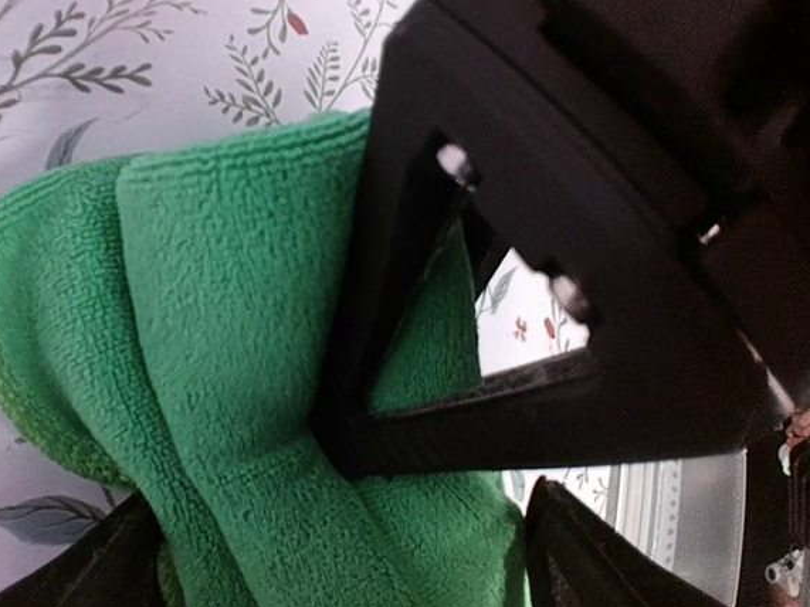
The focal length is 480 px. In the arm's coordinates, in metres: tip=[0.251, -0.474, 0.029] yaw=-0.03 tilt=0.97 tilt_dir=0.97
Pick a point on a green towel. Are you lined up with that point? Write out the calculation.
Green towel: at (136, 304)
Going straight down, the gripper lands at: (354, 510)
Offset right in the image ≈ -0.048 m
Offset up in the image ≈ 0.038 m
Image right, in the arm's axes = (cos(yaw), sin(yaw)) = (cos(-0.03), sin(-0.03)) = (1.000, -0.030)
Image up, in the arm's axes = (-sin(yaw), cos(yaw)) = (0.030, 1.000)
Move = offset right × image right + offset up × image up = -0.048 × (1.000, -0.030) + 0.038 × (0.030, 1.000) = (-0.047, 0.039) m
Goal = tip + move = (0.251, -0.474) + (-0.047, 0.039) = (0.204, -0.435) m
Length of the move = √((-0.047)² + 0.039²) = 0.061 m
Lined up (within 0.02 m)? 0.061 ≥ 0.02, so no
